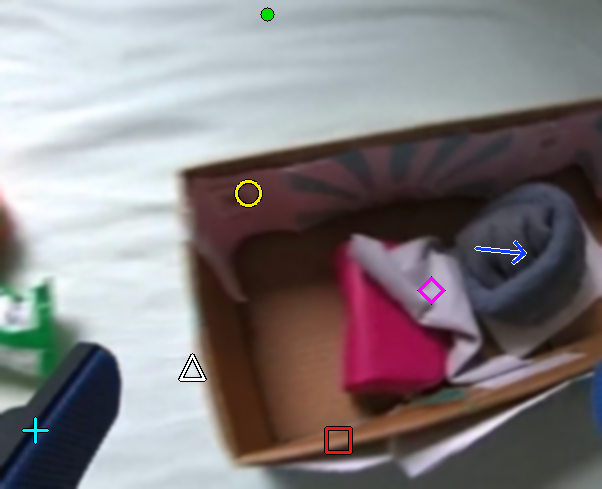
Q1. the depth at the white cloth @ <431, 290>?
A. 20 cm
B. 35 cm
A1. B

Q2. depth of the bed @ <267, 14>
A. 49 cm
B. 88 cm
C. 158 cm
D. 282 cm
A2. A

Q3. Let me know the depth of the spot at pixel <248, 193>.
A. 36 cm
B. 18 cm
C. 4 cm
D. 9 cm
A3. A

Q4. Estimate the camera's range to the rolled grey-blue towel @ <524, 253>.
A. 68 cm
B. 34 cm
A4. B

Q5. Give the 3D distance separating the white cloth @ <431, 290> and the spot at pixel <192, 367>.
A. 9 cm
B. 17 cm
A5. B

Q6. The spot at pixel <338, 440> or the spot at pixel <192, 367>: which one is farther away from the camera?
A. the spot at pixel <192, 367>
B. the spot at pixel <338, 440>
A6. A

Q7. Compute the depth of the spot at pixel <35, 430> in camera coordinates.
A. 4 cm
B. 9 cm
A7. B

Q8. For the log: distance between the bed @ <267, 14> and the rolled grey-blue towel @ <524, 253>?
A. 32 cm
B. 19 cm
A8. A

